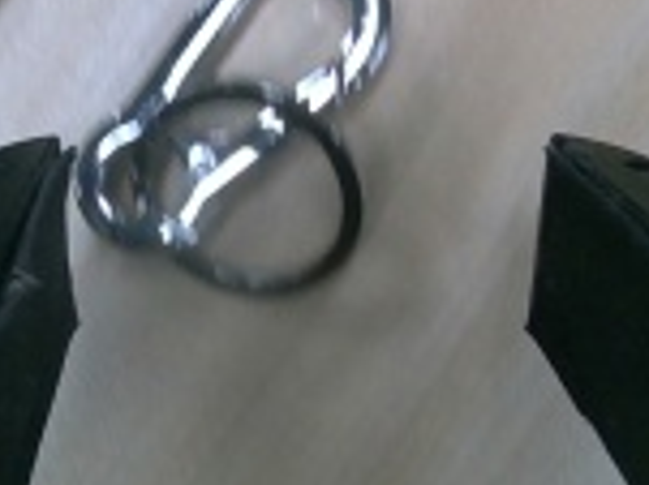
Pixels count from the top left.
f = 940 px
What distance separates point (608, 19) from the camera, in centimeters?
The camera is 12.5 cm from point (608, 19).
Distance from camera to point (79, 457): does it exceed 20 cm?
No.
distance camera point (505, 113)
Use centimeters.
Its depth is about 12.5 cm.
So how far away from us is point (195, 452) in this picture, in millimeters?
Estimated at 127 mm.
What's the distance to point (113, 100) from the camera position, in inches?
Its depth is about 4.7 in.
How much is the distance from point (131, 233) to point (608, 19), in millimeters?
Just about 69 mm.
